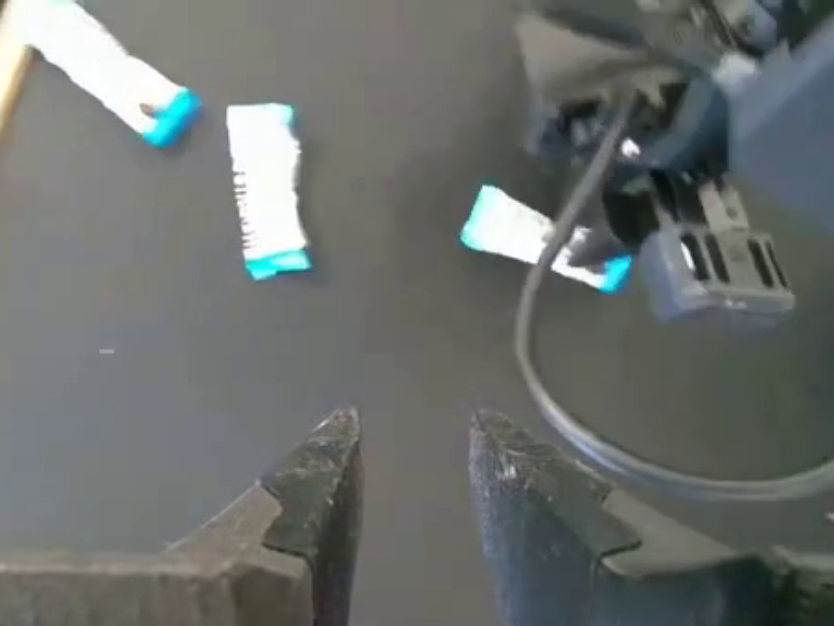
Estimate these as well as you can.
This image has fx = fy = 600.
For the jaws to point directly at the stray blue-and-white sweet at (153, 104), the camera frame direction is up.
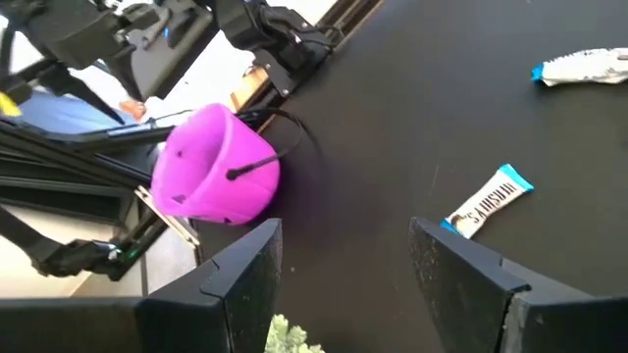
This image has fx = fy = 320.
For the jaws to point directly at the blue-and-white candy wrapper at (594, 65), the camera frame direction is up.
